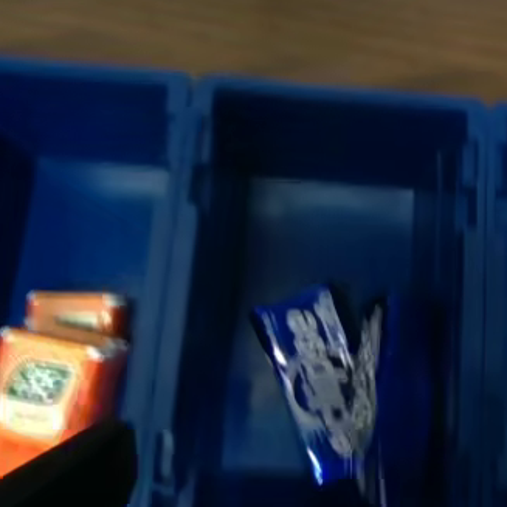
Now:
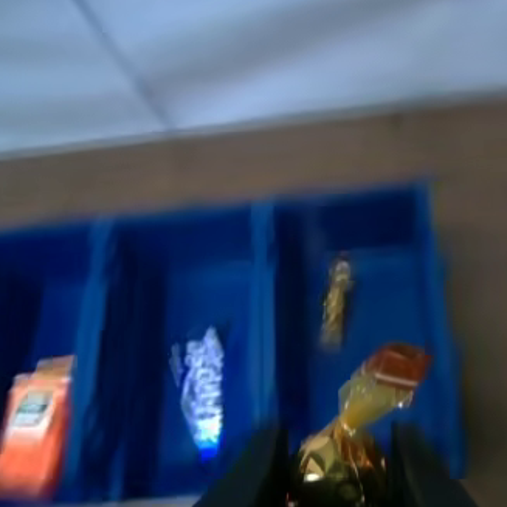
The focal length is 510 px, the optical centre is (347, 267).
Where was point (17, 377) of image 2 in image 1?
[3, 326]
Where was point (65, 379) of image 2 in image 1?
[90, 343]
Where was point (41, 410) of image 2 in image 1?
[49, 393]
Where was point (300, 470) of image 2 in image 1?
on the gripper
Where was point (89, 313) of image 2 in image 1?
[161, 258]
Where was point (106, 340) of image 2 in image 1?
[188, 309]
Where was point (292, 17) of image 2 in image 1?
out of view
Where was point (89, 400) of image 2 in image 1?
[162, 422]
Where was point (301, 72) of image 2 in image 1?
out of view
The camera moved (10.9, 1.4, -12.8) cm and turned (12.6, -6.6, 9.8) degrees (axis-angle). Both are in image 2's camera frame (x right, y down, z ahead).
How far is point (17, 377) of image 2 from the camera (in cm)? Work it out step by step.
Same point in image 1: (3, 326)
Lens distortion: small
With the camera's turn undone = (3, 326) rotated by (-12.6, 6.6, -9.8) degrees = (89, 490)
Parallax in y = 490 − 377 = 113 px
Pixels from centre = 490 − 267 = 223 px
Depth = (focal length × move down − pixels from centre × move ahead) / parallax = (510 × 1.4 − 223 × (-12.8)) / 113 = (714 − (-2854.4)) / 113 = 3568.4 / 113 = 31.6 cm
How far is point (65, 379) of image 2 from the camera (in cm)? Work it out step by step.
Same point in image 1: (90, 343)
Lens distortion: small
With the camera's turn undone = (90, 343) rotated by (-12.6, 6.6, -9.8) degrees = (172, 496)
Parallax in y = 496 − 379 = 117 px
Pixels from centre = 496 − 267 = 229 px
Depth = (focal length × move down − pixels from centre × move ahead) / parallax = (510 × 1.4 − 229 × (-12.8)) / 117 = (714 − (-2931.2)) / 117 = 3645.2 / 117 = 31.2 cm
